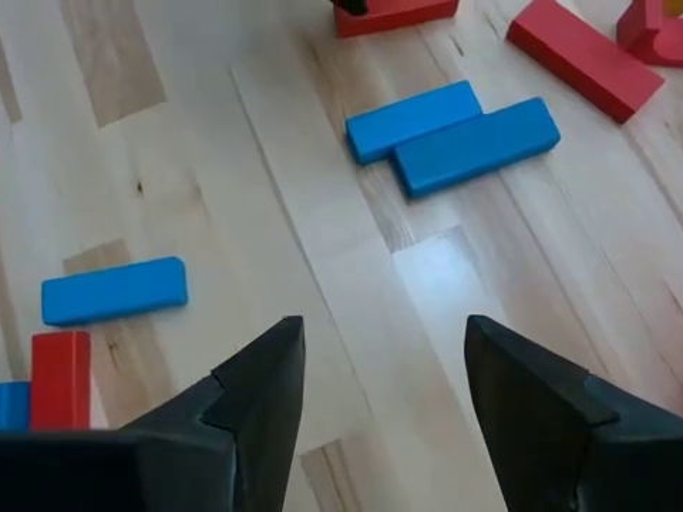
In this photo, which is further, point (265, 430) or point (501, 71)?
point (501, 71)

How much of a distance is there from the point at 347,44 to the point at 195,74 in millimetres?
98

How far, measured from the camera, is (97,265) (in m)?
0.266

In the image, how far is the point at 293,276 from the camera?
0.852 ft

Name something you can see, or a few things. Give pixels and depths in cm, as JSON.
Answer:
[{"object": "single blue block", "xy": [113, 289], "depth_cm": 24.6}]

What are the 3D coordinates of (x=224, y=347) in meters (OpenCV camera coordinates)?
(-0.064, 0.050, 0.252)

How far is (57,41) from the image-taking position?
303 mm

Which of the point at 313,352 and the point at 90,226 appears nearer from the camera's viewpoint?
the point at 313,352

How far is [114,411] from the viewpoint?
0.808ft

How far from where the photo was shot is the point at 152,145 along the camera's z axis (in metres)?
0.282

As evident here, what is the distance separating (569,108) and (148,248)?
262 mm

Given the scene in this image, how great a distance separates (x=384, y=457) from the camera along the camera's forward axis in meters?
0.236

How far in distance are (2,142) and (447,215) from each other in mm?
278

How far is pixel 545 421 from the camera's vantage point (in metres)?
0.070

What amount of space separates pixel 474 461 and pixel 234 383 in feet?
0.659

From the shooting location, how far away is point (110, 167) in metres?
0.280

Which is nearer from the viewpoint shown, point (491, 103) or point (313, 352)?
point (313, 352)

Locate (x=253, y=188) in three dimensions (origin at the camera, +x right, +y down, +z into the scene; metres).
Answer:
(-0.051, -0.040, 0.273)
